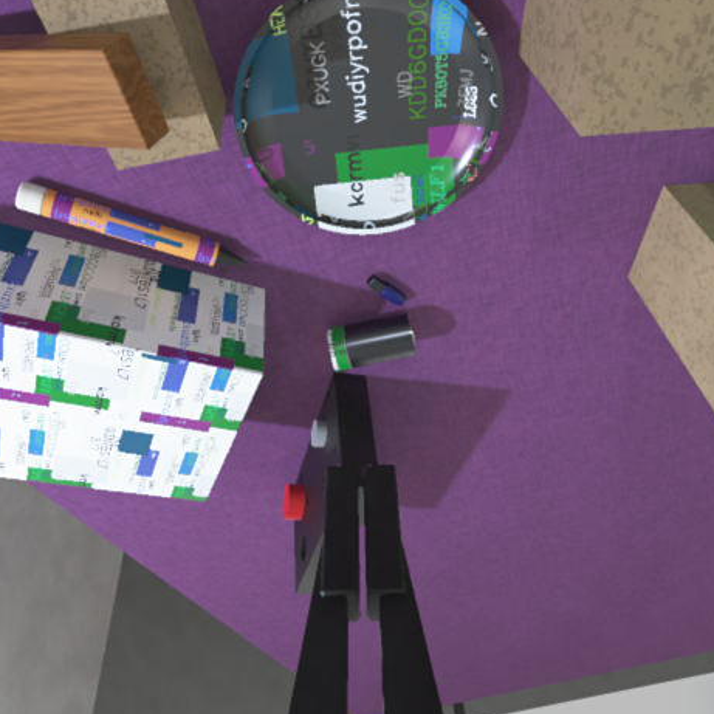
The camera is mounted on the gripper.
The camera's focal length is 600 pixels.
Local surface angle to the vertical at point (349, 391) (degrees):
0 degrees
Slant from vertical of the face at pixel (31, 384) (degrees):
90 degrees
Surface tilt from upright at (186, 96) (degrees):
90 degrees
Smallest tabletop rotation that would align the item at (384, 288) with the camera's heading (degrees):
43 degrees
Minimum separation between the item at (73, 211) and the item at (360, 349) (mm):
79 mm
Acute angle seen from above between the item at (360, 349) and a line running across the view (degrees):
11 degrees
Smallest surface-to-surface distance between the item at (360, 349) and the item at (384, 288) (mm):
8 mm
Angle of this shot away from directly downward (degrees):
47 degrees
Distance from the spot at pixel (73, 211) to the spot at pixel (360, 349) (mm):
203 mm
